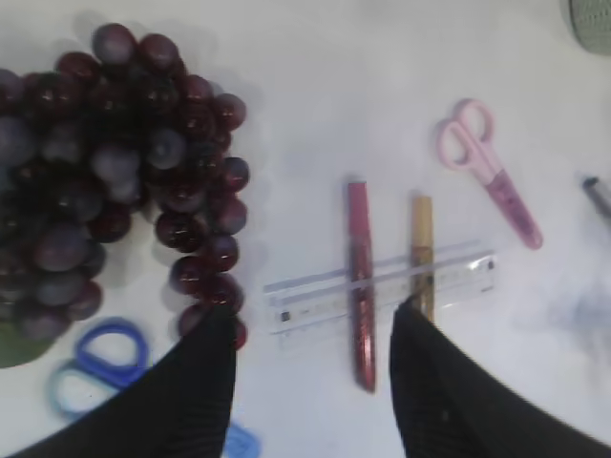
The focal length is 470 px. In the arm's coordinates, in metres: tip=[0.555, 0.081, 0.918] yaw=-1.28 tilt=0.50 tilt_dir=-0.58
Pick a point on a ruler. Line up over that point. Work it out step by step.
Ruler: at (383, 285)
Spot straight below the gripper: (219, 267)
Error right in the picture: about 0.111 m
Error up in the picture: about -0.023 m
Picture right, in the arm's axes = (cos(yaw), sin(yaw)) = (cos(-1.28), sin(-1.28)) = (0.287, -0.958)
Picture up, in the arm's axes = (-sin(yaw), cos(yaw)) = (0.958, 0.287)
Move = error right * picture right + error up * picture up = 0.111 * (0.287, -0.958) + (-0.023) * (0.958, 0.287) = (0.010, -0.113) m
Goal = tip + move = (0.555, 0.081) + (0.010, -0.113) = (0.565, -0.032) m
Length of the move = sqrt(0.010^2 + (-0.113)^2) = 0.113 m
Already lined up (within 0.02 m)? 0.113 >= 0.02, so no
